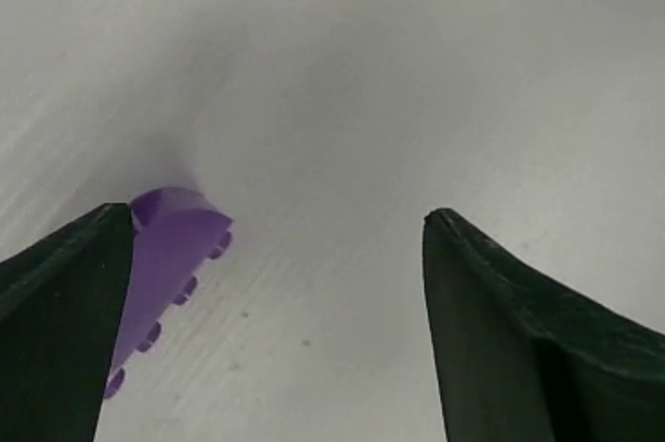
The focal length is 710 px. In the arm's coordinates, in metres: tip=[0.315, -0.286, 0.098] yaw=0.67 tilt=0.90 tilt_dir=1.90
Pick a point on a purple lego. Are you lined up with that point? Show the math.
Purple lego: at (180, 230)
Where the gripper would land if it went straight down: (200, 189)
Offset right in the picture ≈ -0.010 m
Offset up in the picture ≈ -0.008 m
Picture right, in the arm's axes = (cos(yaw), sin(yaw)) = (cos(0.67), sin(0.67)) = (0.784, 0.621)
Picture up, in the arm's axes = (-sin(yaw), cos(yaw)) = (-0.621, 0.784)
Move = offset right · picture right + offset up · picture up = -0.010 · (0.784, 0.621) + (-0.008) · (-0.621, 0.784) = (-0.003, -0.012) m
New position = tip + move = (0.315, -0.286) + (-0.003, -0.012) = (0.312, -0.298) m
Distance to move = √((-0.003)² + (-0.012)²) = 0.012 m
Lined up (within 0.02 m)? 0.012 < 0.02, so yes
